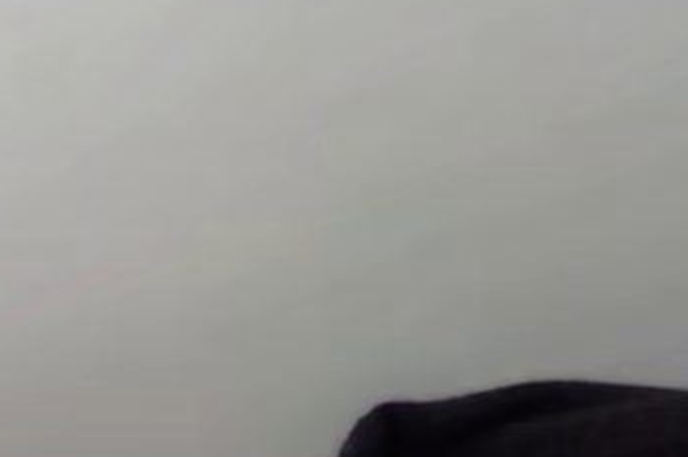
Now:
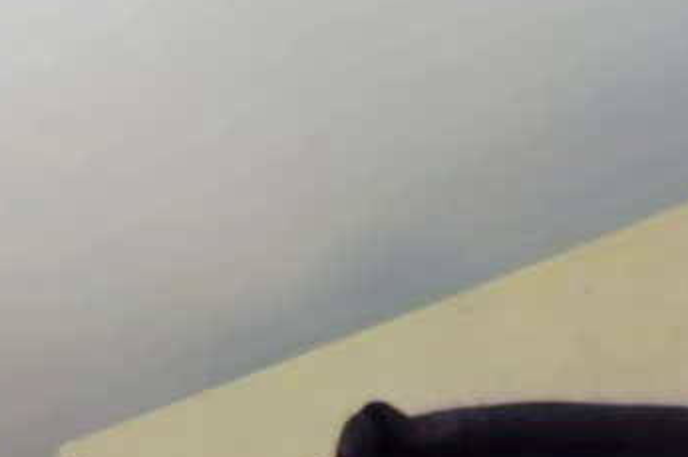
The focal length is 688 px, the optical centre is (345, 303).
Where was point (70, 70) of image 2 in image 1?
[119, 385]
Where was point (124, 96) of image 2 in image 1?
[173, 421]
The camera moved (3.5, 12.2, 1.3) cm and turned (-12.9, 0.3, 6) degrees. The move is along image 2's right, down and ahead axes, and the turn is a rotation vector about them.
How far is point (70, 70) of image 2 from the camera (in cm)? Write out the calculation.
Same point in image 1: (119, 385)
Lens distortion: too large to triangulate
Estimated depth ≈ 39.9 cm
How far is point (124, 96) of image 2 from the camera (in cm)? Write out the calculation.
Same point in image 1: (173, 421)
Lens distortion: too large to triangulate
Estimated depth ≈ 41.0 cm
